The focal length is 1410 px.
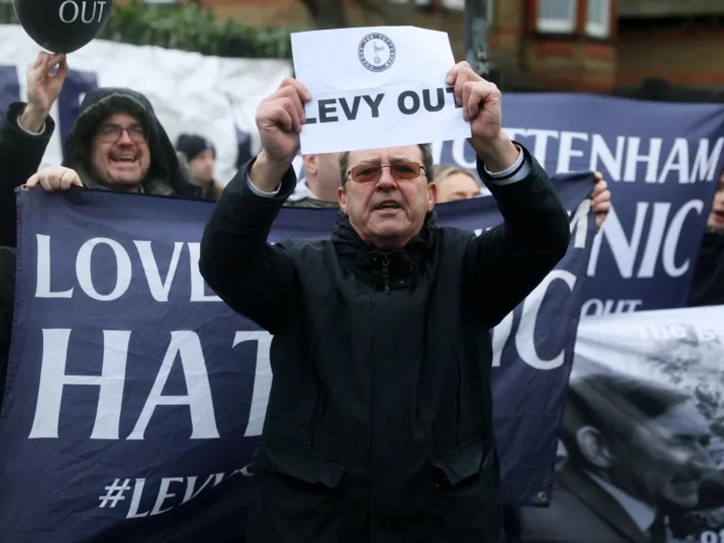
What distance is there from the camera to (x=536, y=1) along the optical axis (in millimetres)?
25819

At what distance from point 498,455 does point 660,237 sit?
1913 mm

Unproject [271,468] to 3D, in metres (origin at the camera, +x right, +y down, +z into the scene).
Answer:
(-0.20, 0.44, 3.17)

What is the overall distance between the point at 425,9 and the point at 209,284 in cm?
1788

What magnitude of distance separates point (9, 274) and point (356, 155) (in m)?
1.12

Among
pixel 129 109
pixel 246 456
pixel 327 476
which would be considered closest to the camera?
pixel 327 476

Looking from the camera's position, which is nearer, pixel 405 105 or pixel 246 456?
pixel 405 105

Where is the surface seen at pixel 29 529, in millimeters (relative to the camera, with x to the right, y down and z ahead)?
(-853, 661, 3625)

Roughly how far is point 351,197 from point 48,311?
96cm

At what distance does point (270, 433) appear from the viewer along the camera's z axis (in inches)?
127

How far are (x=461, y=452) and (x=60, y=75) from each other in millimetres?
1784

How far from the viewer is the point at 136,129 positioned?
473cm

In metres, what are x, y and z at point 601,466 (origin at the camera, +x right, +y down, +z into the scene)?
(0.76, 0.62, 4.47)

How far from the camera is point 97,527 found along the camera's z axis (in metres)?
3.72

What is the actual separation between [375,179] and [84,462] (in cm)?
114

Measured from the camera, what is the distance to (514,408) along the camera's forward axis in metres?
4.13

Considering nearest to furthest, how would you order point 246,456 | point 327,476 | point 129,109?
point 327,476
point 246,456
point 129,109

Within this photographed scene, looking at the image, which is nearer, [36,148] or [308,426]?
[308,426]

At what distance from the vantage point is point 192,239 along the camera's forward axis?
3960mm

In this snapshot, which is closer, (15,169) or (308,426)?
(308,426)

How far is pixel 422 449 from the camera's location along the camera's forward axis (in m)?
3.12

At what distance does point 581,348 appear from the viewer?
451 centimetres

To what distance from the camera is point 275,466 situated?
3.15 m
